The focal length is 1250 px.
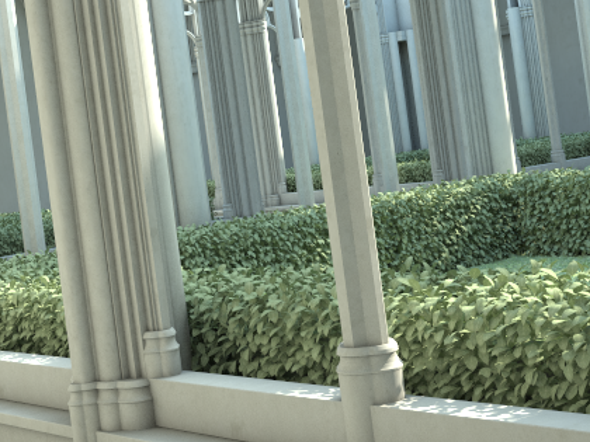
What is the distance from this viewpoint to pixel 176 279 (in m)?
6.21

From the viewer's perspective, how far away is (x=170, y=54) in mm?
11749

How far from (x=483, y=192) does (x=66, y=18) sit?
8.21 m

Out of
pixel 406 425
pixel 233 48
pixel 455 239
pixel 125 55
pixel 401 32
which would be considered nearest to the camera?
pixel 406 425

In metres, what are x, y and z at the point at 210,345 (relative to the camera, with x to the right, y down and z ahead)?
(-0.42, 0.62, 6.24)

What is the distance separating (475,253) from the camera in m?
13.4

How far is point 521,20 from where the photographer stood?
30.4m

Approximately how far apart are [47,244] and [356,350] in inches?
493

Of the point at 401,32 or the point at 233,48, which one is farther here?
the point at 401,32

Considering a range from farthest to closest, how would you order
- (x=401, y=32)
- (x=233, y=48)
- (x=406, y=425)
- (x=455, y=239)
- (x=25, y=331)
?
(x=401, y=32) > (x=233, y=48) > (x=455, y=239) > (x=25, y=331) > (x=406, y=425)

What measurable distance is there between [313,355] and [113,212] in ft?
3.85

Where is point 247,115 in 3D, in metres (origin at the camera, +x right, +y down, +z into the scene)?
(-0.70, -1.56, 18.50)

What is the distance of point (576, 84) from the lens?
114 ft

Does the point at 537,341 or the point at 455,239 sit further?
the point at 455,239

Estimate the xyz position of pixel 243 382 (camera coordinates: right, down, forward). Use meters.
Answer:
(-0.23, 0.71, 5.54)

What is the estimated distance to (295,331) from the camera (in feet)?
19.1

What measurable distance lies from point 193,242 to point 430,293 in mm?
5637

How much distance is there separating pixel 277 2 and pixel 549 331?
8.81m

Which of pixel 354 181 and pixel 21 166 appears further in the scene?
pixel 21 166

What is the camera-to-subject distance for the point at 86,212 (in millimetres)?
5886

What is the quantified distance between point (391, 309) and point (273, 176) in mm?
19582

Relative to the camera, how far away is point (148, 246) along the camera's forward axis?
5.88m

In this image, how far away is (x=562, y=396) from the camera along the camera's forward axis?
4893mm
